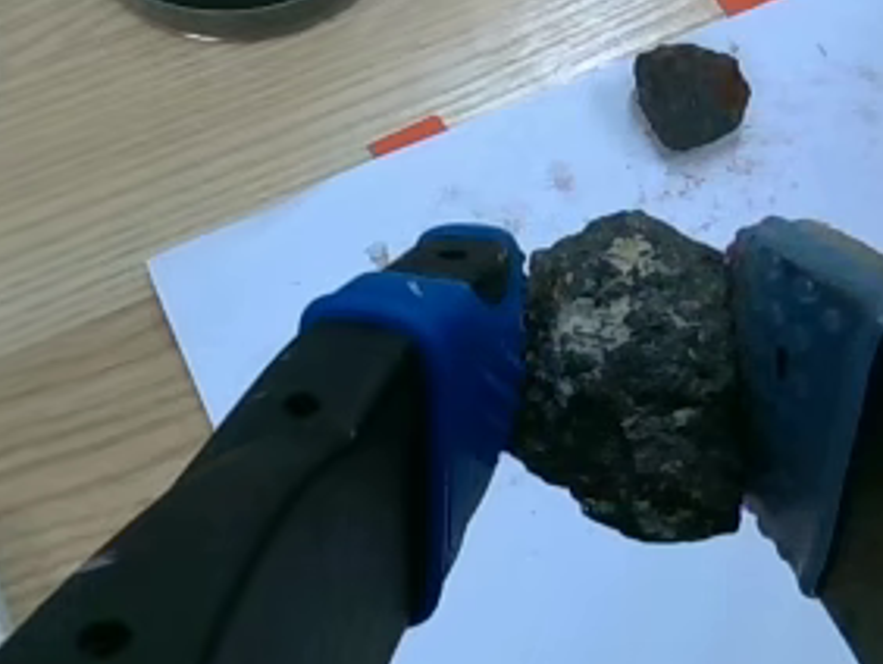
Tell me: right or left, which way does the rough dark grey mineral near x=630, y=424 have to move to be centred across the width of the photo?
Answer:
left
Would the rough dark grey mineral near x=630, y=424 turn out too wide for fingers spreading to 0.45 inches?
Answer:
Yes
